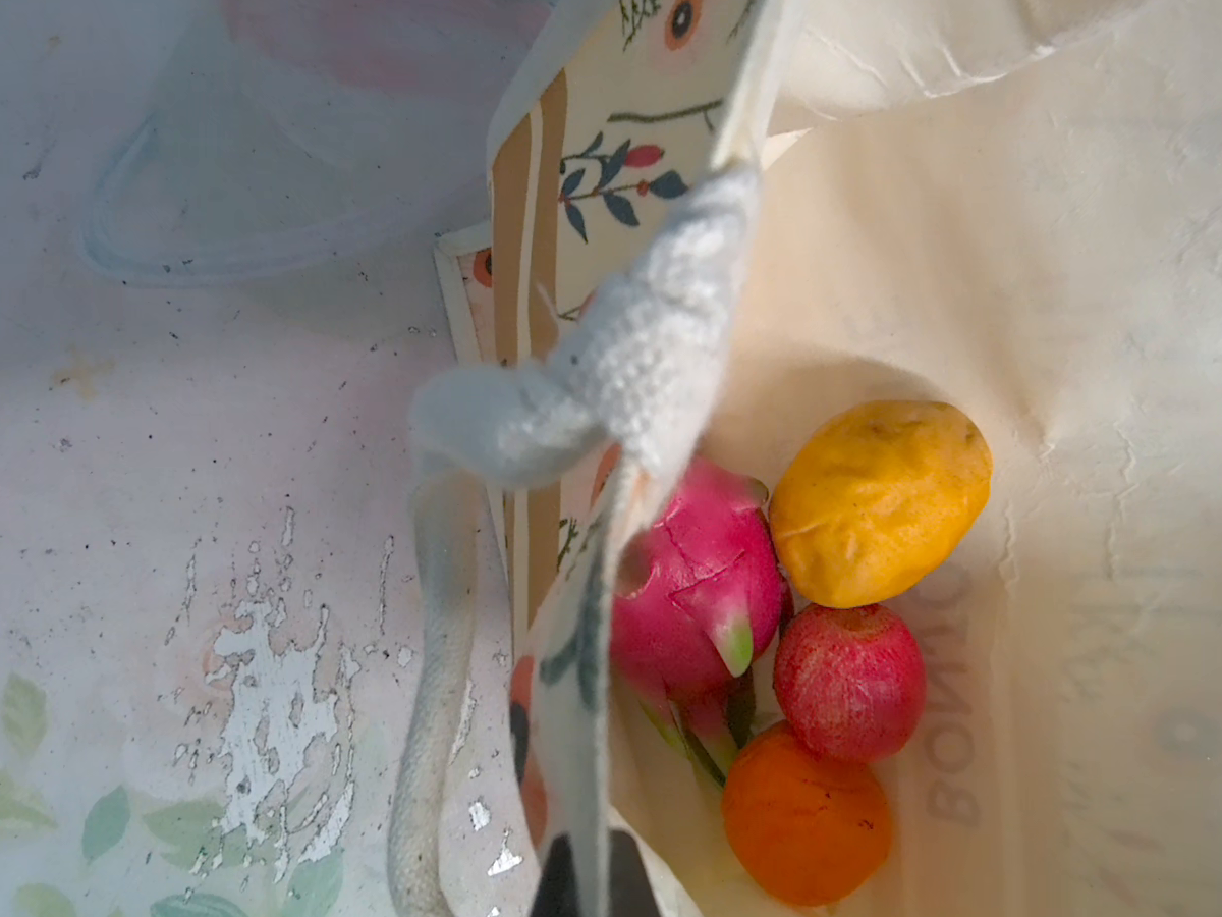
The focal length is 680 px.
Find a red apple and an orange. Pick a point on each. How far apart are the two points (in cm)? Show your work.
Red apple: pixel (851, 684), depth ≈ 24.7 cm
Orange: pixel (806, 816), depth ≈ 24.0 cm
Offset in the image plane ≈ 4.5 cm
Depth offset = 24.7 - 24.0 = 0.7 cm
Straight-line distance = √(offset in the image plane² + depth offset²) = √(4.5² + 0.7²) = 4.6 cm
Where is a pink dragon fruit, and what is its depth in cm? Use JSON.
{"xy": [693, 582], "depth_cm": 24.4}
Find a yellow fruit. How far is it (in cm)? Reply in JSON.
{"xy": [880, 498], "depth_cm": 23.5}
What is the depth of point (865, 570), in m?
0.24
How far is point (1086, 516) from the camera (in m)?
0.26
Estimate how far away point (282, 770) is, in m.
0.30
